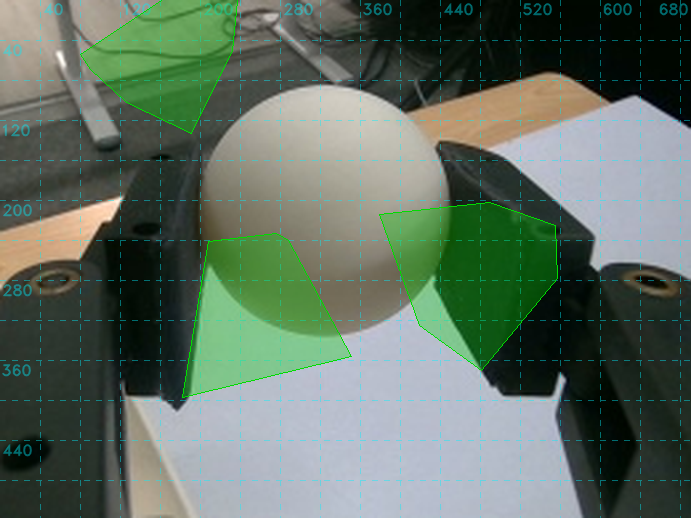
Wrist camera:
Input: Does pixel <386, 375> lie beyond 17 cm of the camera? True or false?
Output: true
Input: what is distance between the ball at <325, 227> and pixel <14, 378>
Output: 5.4 cm
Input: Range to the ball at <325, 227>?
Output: 9.7 cm
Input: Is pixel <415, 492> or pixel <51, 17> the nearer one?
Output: pixel <415, 492>
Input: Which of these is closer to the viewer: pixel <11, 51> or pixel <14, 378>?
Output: pixel <14, 378>
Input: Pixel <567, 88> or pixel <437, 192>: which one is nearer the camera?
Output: pixel <437, 192>
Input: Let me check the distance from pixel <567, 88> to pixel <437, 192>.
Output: 67.3 cm
